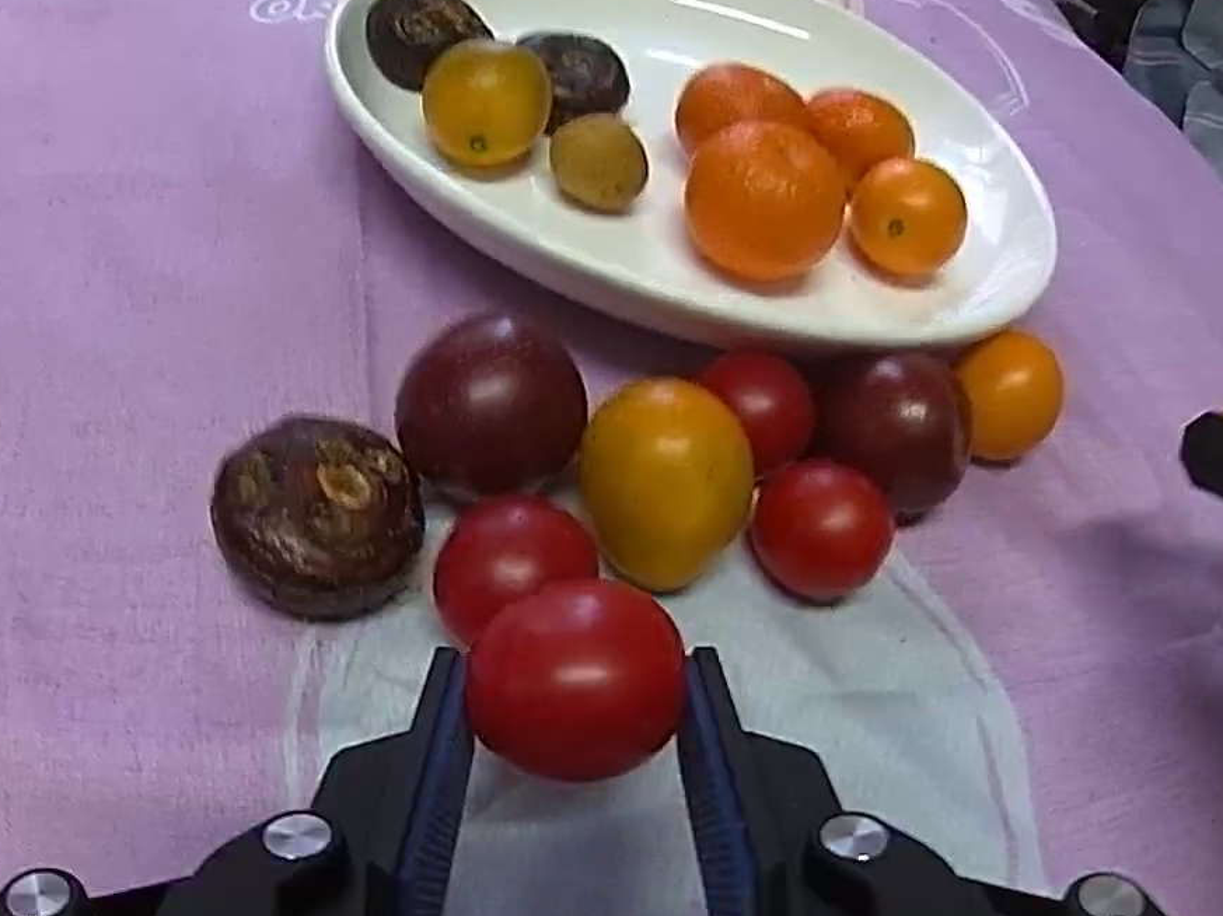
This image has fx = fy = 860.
Toward the white dish at pixel x=992, y=272: must the red tomato at pixel x=575, y=681 shift left or right in the frame?
Answer:
right
Down or up in the picture: which way must the white dish at pixel x=992, y=272 go to end up at the red tomato at pixel x=575, y=681?
Answer:
down
In terms of width, is the red tomato at pixel x=575, y=681 smaller than 40 mm?
Answer:
yes
Along the camera's depth axis, is the red tomato at pixel x=575, y=681 farther or closer than the white dish at pixel x=992, y=272?
Answer:
closer
